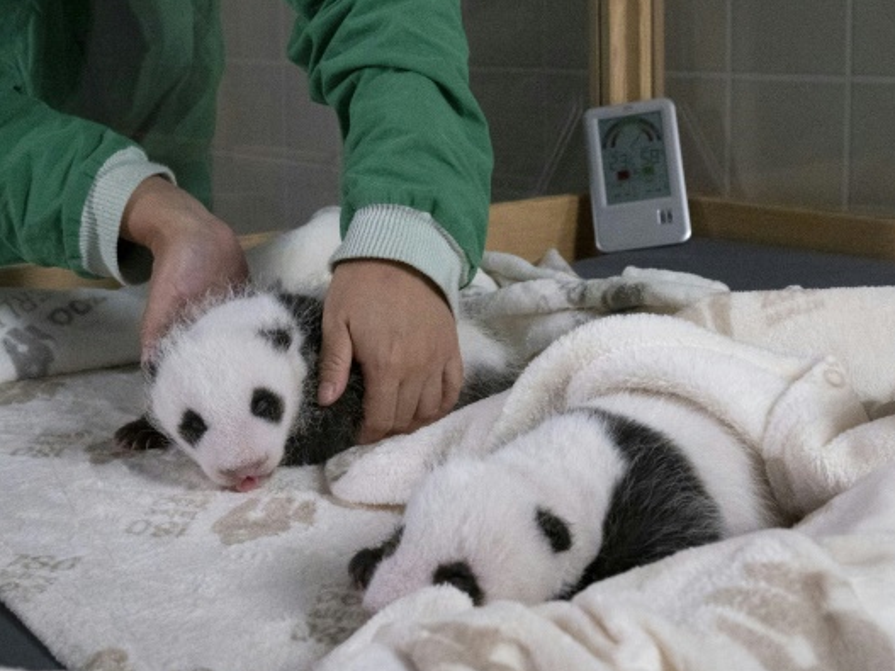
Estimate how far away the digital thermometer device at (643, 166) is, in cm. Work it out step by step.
Endpoints: (625, 103), (644, 249)
Real size ≈ 19.4 cm
Size in pixels = sqrt((644 - 625)^2 + (249 - 103)^2) = 147 px
Focal length ≈ 1270 px
Depth = focal length * real size / size in pixels = 1270 * 19.4 / 147 = 167.6 cm
